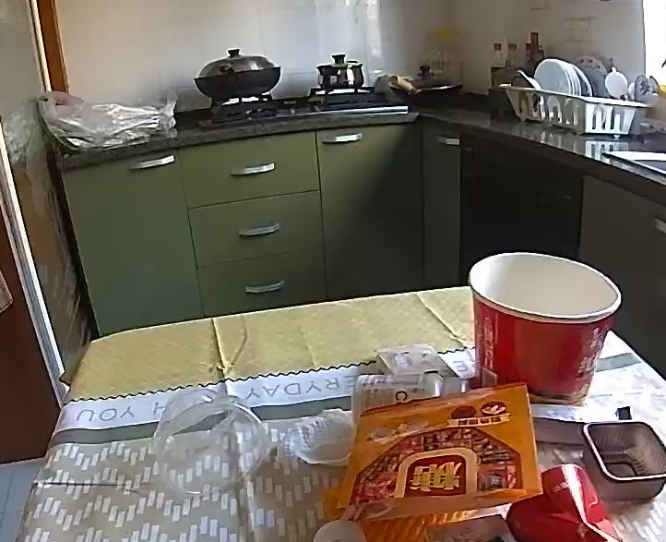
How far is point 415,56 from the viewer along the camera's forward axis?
248.9 centimetres

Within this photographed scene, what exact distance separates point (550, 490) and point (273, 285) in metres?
1.814

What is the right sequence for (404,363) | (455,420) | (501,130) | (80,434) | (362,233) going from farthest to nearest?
1. (362,233)
2. (501,130)
3. (404,363)
4. (80,434)
5. (455,420)

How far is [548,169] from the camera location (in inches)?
55.82

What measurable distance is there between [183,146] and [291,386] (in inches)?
58.77

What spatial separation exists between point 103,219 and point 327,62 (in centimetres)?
119.5

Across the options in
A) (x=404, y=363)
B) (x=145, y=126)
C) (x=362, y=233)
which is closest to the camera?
(x=404, y=363)

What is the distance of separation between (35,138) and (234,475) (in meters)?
1.515

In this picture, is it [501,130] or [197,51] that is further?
[197,51]

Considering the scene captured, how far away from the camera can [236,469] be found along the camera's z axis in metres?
0.398

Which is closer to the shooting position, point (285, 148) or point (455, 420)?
point (455, 420)

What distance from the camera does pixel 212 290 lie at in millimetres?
2025

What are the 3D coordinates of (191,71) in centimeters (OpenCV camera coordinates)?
(-55.0, -84.8, 221.5)

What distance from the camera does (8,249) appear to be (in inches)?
47.68

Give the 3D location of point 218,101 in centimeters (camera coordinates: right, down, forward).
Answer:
(-40.9, -65.4, 205.7)

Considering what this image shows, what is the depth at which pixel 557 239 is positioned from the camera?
4.691 feet

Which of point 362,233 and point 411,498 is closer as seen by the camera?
point 411,498

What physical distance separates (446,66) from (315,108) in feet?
2.820

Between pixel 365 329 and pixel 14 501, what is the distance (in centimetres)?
126.5

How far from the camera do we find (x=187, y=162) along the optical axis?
72.64 inches

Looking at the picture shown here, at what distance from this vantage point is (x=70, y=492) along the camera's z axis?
0.371 meters

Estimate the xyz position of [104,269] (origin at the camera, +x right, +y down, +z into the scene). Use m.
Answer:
(-0.787, -0.024, 1.866)

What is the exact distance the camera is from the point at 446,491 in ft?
1.065
